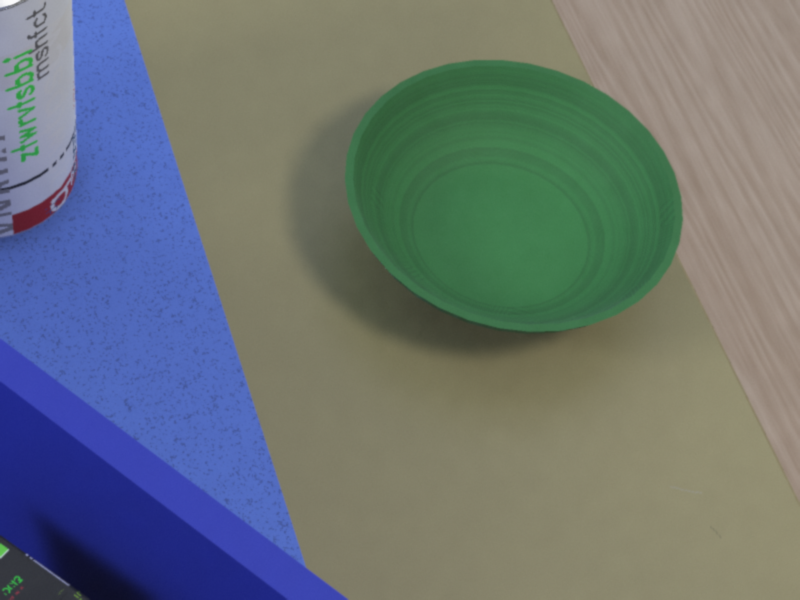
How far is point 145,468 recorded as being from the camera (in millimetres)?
412

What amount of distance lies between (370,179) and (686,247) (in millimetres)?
862

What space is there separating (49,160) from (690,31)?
3.620ft

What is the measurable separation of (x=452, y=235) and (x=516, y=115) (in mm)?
58

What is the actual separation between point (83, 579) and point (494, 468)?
0.498 feet

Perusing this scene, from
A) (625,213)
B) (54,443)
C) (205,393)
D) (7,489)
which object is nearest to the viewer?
(54,443)

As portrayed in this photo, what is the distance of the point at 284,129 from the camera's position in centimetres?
63.6

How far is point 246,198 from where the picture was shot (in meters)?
0.615

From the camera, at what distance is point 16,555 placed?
17.40 inches

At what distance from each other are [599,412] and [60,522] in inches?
8.14

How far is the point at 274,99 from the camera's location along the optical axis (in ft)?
2.114

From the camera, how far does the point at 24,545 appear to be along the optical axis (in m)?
0.494

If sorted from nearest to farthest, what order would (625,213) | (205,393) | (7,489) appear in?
(7,489), (205,393), (625,213)

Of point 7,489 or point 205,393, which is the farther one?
point 205,393

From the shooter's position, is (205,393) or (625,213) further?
(625,213)

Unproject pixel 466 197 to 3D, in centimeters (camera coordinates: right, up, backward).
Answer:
(2.5, 3.9, -62.5)

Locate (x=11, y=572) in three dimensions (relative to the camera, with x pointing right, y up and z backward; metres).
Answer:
(-0.103, -0.072, -0.439)

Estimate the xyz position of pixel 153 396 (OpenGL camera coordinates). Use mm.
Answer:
(-84, -33, -562)

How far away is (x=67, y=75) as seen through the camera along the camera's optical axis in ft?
1.802

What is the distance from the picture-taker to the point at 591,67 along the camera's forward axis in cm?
153.0

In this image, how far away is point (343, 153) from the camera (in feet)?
2.079

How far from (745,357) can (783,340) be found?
0.041 metres

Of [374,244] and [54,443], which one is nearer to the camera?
[54,443]
